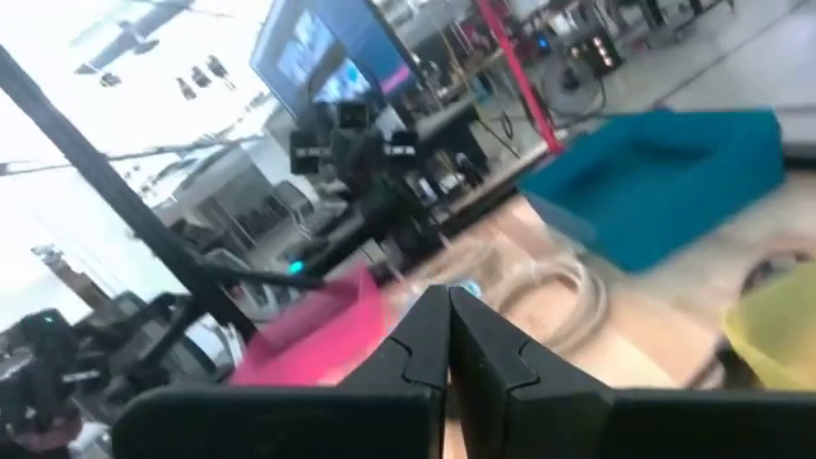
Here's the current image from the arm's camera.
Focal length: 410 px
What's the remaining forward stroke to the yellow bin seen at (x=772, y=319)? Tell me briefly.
Approximately 10.3 centimetres.
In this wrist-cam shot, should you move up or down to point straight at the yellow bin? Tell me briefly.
Nudge it down.
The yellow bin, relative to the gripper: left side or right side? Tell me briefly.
From what I can see, right.
